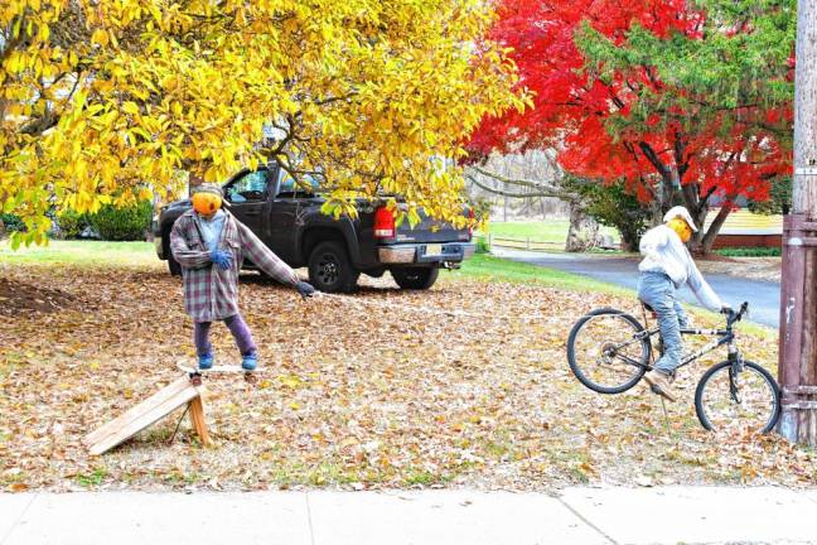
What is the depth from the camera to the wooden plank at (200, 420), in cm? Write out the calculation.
Edges: (196, 396), (206, 445)
Actual span across the line of sight ≈ 32.0 cm
Span in pixels = √((206 - 196)² + (445 - 396)²) = 50 px
Focal length ≈ 1010 px
Distance = focal length · actual span / span in pixels = 1010 · 32.0 / 50 = 646.4 cm
